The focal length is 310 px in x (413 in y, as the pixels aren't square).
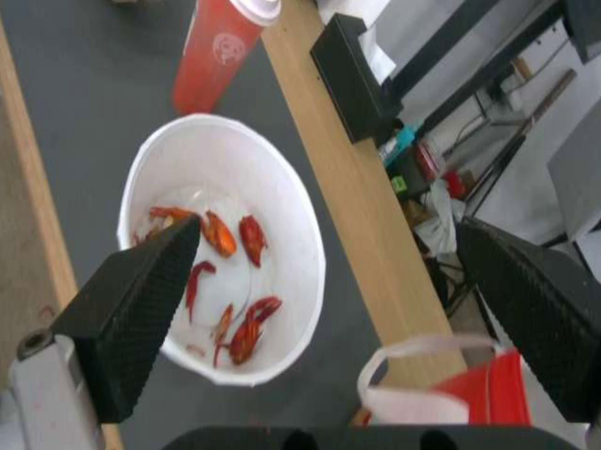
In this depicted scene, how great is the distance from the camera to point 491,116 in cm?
158.7

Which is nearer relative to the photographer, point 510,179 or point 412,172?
point 412,172

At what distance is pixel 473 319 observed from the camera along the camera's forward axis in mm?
2678

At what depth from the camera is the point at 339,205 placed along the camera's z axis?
620mm

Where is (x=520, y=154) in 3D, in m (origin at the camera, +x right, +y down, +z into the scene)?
(1.863, -0.451, 2.561)

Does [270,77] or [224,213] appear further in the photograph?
[270,77]

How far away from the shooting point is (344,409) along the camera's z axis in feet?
1.53

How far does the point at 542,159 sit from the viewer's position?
2.46 meters

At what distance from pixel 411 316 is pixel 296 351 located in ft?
1.34

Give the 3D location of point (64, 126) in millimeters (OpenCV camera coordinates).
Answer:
(-274, -86, 353)

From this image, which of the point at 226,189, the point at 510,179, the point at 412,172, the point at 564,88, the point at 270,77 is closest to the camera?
the point at 226,189

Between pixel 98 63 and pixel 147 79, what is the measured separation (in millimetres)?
60

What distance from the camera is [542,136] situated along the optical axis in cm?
242.5

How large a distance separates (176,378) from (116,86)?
295mm

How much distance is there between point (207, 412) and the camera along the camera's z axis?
0.35m

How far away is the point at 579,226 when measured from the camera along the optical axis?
127.3 cm

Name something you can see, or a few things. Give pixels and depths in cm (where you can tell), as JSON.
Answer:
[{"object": "cup", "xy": [213, 54], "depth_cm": 37.1}, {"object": "bag", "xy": [466, 389]}, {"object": "white bowl", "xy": [219, 180], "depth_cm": 42.0}]

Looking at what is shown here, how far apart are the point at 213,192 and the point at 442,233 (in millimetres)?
1939
